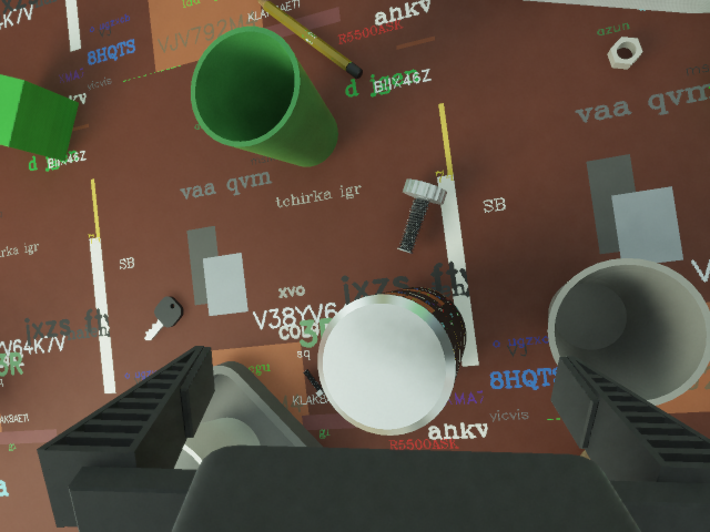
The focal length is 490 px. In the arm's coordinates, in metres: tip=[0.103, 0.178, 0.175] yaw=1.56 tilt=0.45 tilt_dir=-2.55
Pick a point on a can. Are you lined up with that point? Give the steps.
Can: at (392, 359)
Spot straight below the gripper: (421, 336)
Error right in the picture ≈ -0.014 m
Error up in the picture ≈ -0.011 m
Picture right, in the arm's axes = (cos(yaw), sin(yaw)) = (cos(1.56), sin(1.56)) = (0.011, 1.000)
Picture up, in the arm's axes = (-sin(yaw), cos(yaw)) = (-1.000, 0.011)
Move = error right × picture right + error up × picture up = -0.014 × (0.011, 1.000) + (-0.011) × (-1.000, 0.011) = (0.011, -0.014) m
Target = tip + move = (0.103, 0.178) + (0.011, -0.014) = (0.114, 0.164) m
Length of the move = √(0.011² + (-0.014)²) = 0.018 m
Lined up (within 0.02 m)? 0.018 < 0.02, so yes
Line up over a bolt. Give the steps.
Bolt: at (419, 205)
Spot straight below the gripper: (421, 336)
Error right in the picture ≈ -0.018 m
Error up in the picture ≈ 0.073 m
Picture right, in the arm's axes = (cos(yaw), sin(yaw)) = (cos(1.56), sin(1.56)) = (0.011, 1.000)
Picture up, in the arm's axes = (-sin(yaw), cos(yaw)) = (-1.000, 0.011)
Move = error right × picture right + error up × picture up = -0.018 × (0.011, 1.000) + 0.073 × (-1.000, 0.011) = (-0.073, -0.017) m
Target = tip + move = (0.103, 0.178) + (-0.073, -0.017) = (0.030, 0.161) m
Length of the move = √((-0.073)² + (-0.017)²) = 0.075 m
Lined up before moving (within 0.02 m)? 0.075 ≥ 0.02, so no
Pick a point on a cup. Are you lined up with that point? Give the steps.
Cup: at (634, 326)
Spot straight below the gripper: (421, 336)
Error right in the picture ≈ 0.113 m
Error up in the picture ≈ -0.001 m
Picture right, in the arm's axes = (cos(yaw), sin(yaw)) = (cos(1.56), sin(1.56)) = (0.011, 1.000)
Picture up, in the arm's axes = (-sin(yaw), cos(yaw)) = (-1.000, 0.011)
Move = error right × picture right + error up × picture up = 0.113 × (0.011, 1.000) + (-0.001) × (-1.000, 0.011) = (0.002, 0.113) m
Target = tip + move = (0.103, 0.178) + (0.002, 0.113) = (0.105, 0.291) m
Length of the move = √(0.002² + 0.113²) = 0.113 m
Lined up (within 0.02 m)? 0.113 ≥ 0.02, so no
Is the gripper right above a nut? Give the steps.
Nut: at (628, 44)
Spot straight below the gripper: (421, 336)
Error right in the picture ≈ 0.109 m
Error up in the picture ≈ 0.175 m
Picture right, in the arm's axes = (cos(yaw), sin(yaw)) = (cos(1.56), sin(1.56)) = (0.011, 1.000)
Picture up, in the arm's axes = (-sin(yaw), cos(yaw)) = (-1.000, 0.011)
Move = error right × picture right + error up × picture up = 0.109 × (0.011, 1.000) + 0.175 × (-1.000, 0.011) = (-0.174, 0.111) m
Target = tip + move = (0.103, 0.178) + (-0.174, 0.111) = (-0.071, 0.289) m
Length of the move = √((-0.174)² + 0.111²) = 0.206 m
Lined up (within 0.02 m)? 0.206 ≥ 0.02, so no
